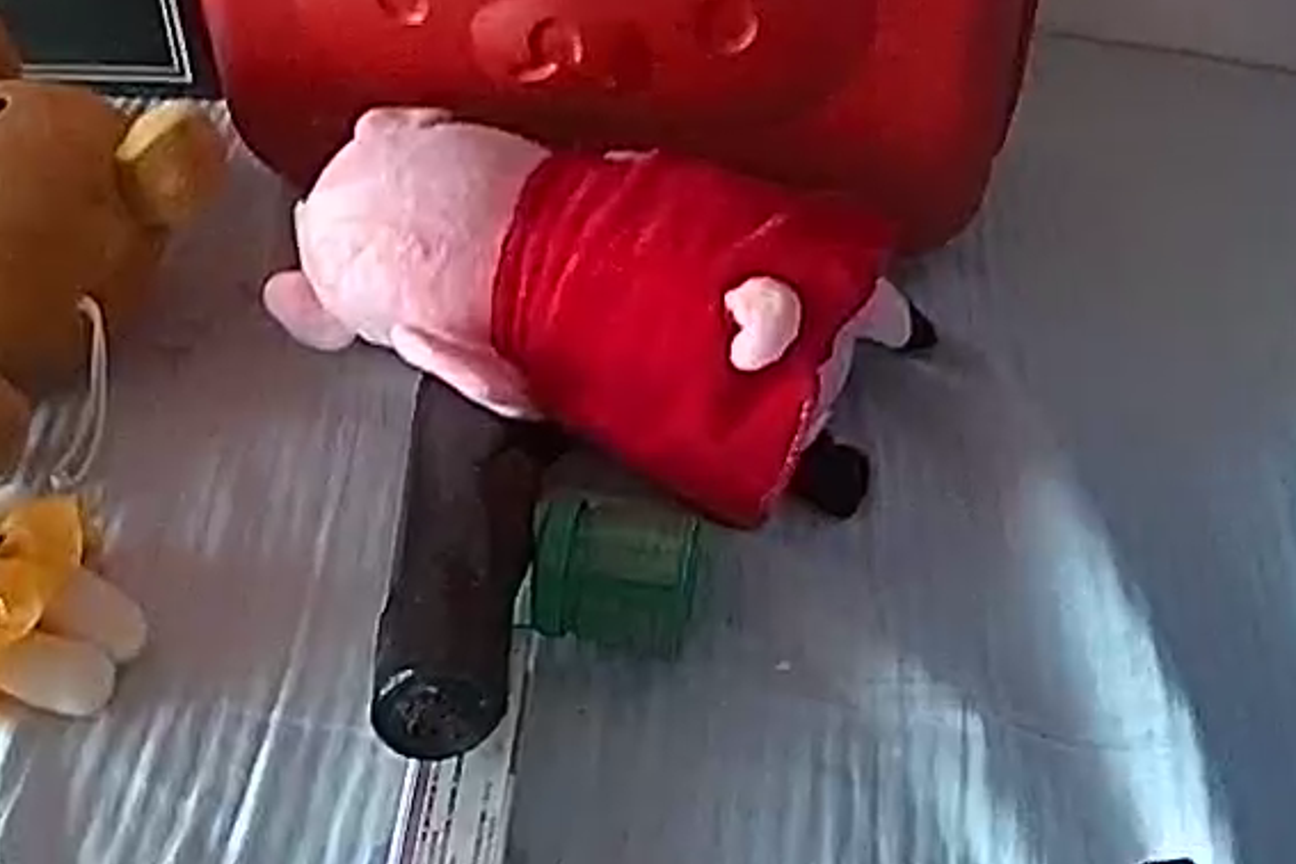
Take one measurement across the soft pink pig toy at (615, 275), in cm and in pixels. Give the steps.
Real size ≈ 8.5 cm
Edges: (553, 421), (667, 154)
Size in the image = √((667 − 553)² + (421 − 154)²) = 290 px
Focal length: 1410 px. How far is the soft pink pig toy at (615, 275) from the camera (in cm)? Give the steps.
Depth = focal length × real size / size in the image = 1410 × 8.5 / 290 = 41.3 cm
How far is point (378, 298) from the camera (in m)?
0.418
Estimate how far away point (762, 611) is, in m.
0.402
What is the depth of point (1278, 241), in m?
0.505
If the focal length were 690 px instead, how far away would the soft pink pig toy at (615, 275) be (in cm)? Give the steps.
Depth = focal length × real size / size in the image = 690 × 8.5 / 290 = 20.2 cm
